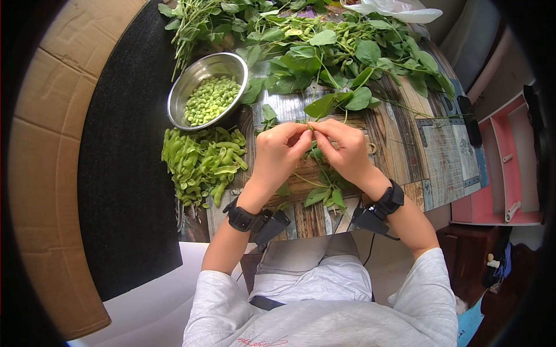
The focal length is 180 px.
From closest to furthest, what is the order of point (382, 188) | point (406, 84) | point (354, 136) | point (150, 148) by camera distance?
point (354, 136) → point (382, 188) → point (150, 148) → point (406, 84)

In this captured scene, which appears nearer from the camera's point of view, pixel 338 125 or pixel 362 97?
pixel 338 125

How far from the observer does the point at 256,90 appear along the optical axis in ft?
1.176

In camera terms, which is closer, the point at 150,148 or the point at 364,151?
the point at 364,151

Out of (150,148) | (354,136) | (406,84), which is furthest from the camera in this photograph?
(406,84)

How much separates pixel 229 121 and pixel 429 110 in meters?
0.479

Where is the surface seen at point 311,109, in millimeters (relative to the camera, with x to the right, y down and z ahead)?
(54, -109, 294)

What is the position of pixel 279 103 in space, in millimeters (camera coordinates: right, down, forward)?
(0, -144, 355)

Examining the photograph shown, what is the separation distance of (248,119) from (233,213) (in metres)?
0.200

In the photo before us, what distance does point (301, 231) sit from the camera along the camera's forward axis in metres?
0.309

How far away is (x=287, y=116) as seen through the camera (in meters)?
0.346

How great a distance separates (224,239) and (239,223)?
5.1cm

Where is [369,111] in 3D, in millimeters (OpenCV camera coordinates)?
(187, -126, 324)

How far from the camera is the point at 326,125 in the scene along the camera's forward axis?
24.0 cm

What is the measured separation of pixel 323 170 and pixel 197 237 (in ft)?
0.963

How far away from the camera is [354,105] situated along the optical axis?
0.977 feet

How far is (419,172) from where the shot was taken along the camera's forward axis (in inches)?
11.49

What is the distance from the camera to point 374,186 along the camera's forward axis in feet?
0.808

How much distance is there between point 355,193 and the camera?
1.008 feet

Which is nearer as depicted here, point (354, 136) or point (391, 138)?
point (354, 136)

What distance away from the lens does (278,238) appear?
0.314 m

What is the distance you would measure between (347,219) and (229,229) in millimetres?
208

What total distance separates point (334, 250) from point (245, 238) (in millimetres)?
264
